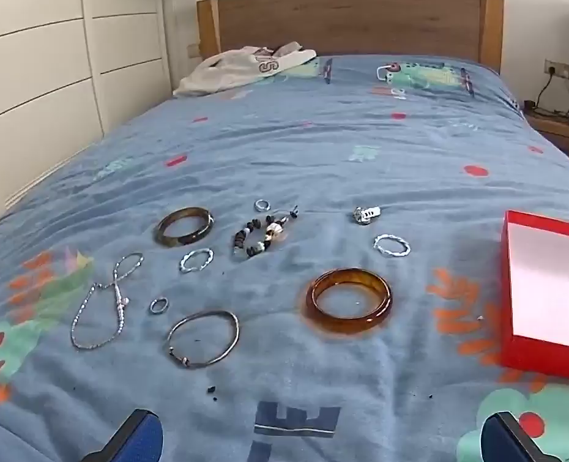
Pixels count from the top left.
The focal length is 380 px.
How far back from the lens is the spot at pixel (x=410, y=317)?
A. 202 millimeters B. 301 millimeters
B
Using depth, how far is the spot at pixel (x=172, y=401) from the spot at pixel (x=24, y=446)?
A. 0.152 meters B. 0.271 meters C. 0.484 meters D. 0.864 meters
A
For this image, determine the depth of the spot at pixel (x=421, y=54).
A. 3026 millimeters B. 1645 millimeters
B
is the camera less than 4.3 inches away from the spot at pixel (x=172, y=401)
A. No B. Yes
A
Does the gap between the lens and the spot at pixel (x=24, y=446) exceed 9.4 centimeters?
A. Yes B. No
A
